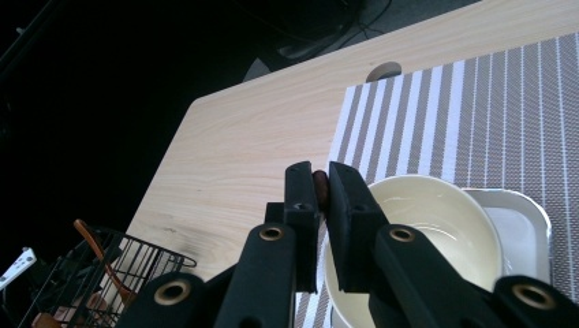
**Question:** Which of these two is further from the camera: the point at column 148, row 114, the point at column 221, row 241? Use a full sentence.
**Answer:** Of the point at column 148, row 114 and the point at column 221, row 241, the more distant from the viewpoint is the point at column 148, row 114.

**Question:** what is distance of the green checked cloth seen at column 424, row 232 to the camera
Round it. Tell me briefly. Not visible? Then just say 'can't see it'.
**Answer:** can't see it

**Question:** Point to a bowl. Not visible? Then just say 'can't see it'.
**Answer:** column 437, row 219

